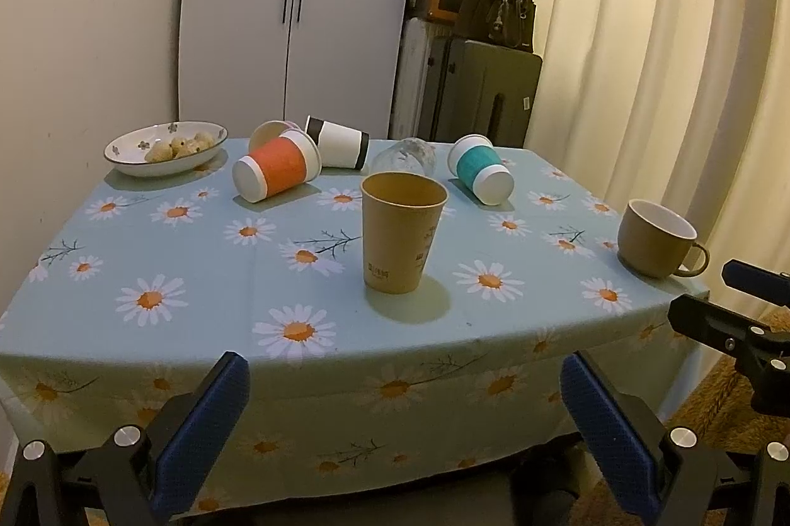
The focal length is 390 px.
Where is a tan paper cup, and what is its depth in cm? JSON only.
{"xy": [414, 226], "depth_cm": 29.5}
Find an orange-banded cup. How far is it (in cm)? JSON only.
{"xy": [288, 160], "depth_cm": 43.9}
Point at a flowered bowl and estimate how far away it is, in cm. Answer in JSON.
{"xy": [127, 151], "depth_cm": 49.9}
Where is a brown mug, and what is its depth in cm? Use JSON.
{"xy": [656, 237], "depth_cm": 38.6}
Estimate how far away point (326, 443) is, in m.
0.314
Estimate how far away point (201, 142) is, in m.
0.503
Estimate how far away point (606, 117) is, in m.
1.136
